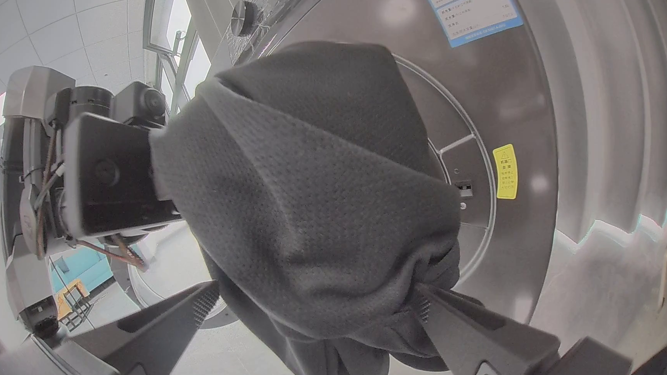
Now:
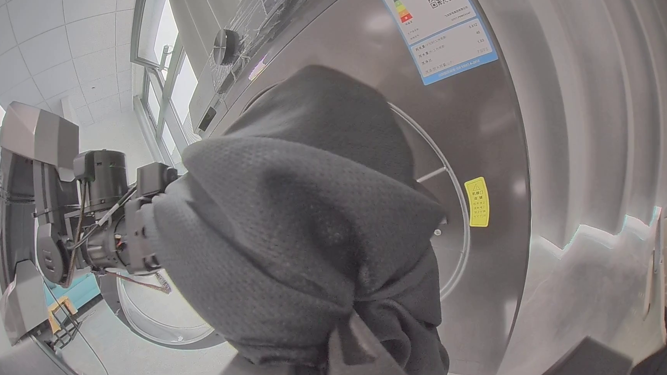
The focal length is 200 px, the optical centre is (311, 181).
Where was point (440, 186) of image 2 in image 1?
[466, 155]
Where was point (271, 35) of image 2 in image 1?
[292, 3]
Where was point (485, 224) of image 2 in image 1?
[513, 196]
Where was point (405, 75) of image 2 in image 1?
[431, 38]
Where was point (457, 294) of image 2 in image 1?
[478, 277]
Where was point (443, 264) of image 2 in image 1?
[466, 242]
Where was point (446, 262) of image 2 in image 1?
[470, 239]
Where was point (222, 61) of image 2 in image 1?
[240, 32]
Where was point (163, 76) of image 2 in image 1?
[176, 63]
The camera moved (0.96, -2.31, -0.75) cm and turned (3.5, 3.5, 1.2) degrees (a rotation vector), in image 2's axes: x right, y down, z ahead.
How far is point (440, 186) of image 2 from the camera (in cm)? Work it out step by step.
Match in image 1: (466, 155)
Lens distortion: too large to triangulate
Depth ≈ 18.4 cm
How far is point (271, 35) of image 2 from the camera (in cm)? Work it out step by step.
Match in image 1: (292, 3)
Lens distortion: too large to triangulate
Depth ≈ 21.1 cm
